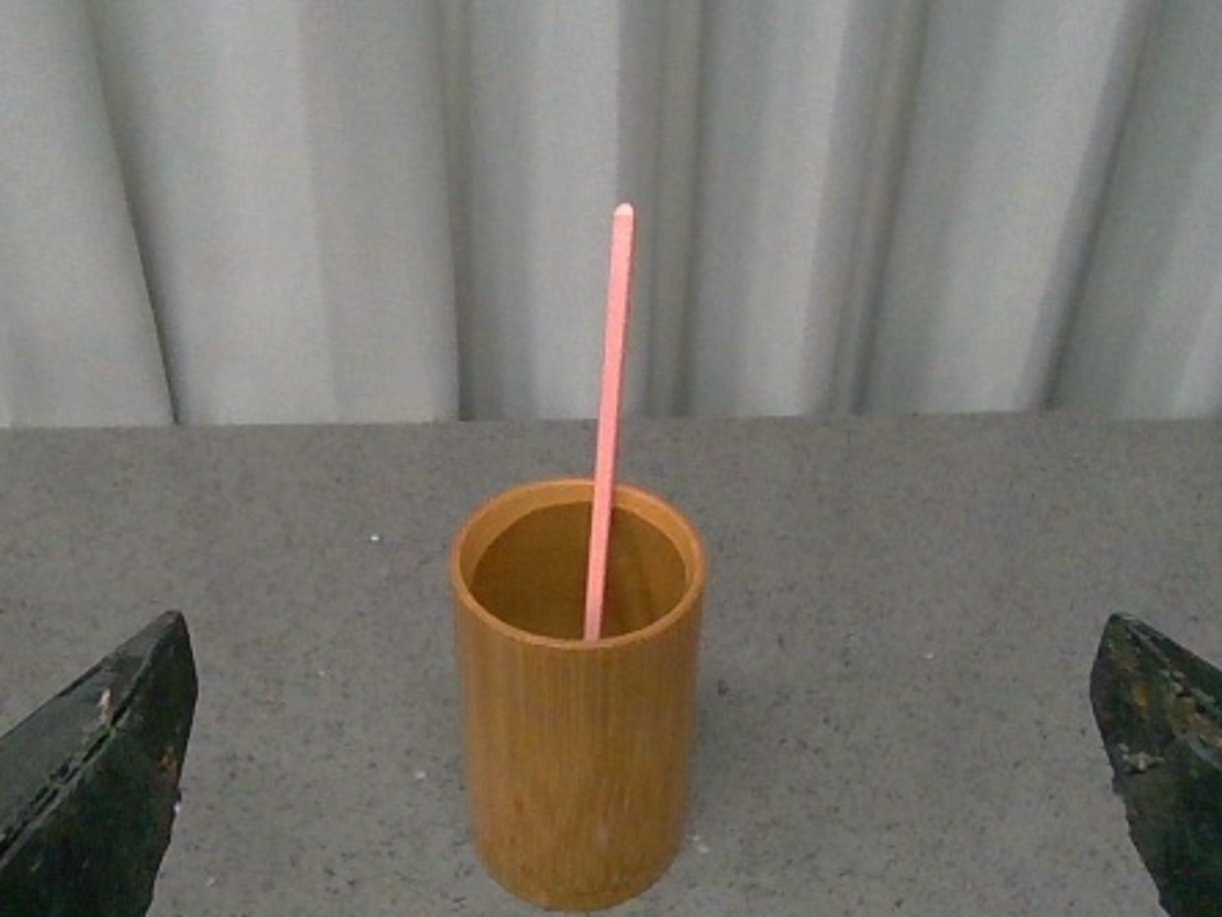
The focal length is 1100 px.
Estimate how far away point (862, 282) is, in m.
0.665
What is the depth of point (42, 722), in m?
0.081
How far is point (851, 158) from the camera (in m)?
0.588
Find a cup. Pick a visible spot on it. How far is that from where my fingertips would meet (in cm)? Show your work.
Where the fingertips would meet: pixel (618, 642), depth: about 10.0 cm
Cup: pixel (576, 728), depth: about 32.6 cm
Forward = object depth - fingertip depth = 32.6 - 10.0 = 22.6 cm
Right of the fingertips: about 0.5 cm
Down from the fingertips: about 7.6 cm
Total distance = sqrt(forward^2 + right^2 + down^2) = sqrt(22.6^2 + 0.5^2 + 7.6^2) = 23.8 cm
